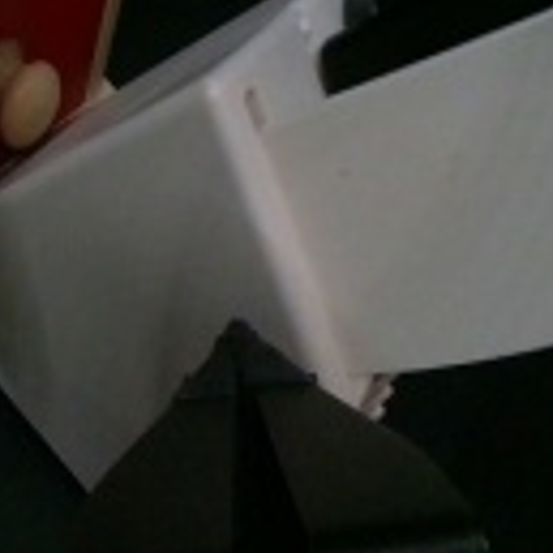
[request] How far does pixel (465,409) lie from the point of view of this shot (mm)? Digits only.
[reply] 310
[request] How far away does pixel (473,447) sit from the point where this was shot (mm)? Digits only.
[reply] 303
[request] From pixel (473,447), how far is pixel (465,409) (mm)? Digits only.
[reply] 14
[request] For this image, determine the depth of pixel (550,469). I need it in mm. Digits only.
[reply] 317
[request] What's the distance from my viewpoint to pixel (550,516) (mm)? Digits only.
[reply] 305
